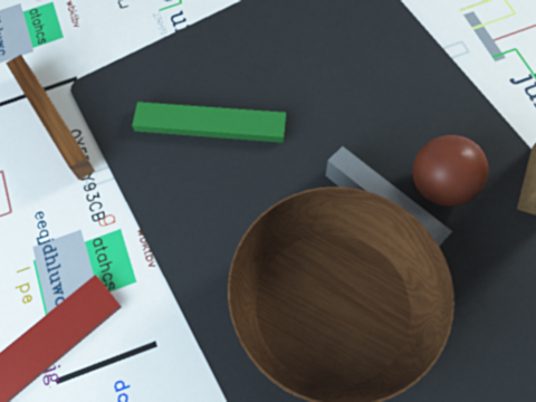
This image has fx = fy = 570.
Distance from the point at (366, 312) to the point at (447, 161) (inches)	3.9
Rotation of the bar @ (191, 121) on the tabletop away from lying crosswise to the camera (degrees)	6
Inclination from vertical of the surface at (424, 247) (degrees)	8
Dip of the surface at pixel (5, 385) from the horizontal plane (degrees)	0
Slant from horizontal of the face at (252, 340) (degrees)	68
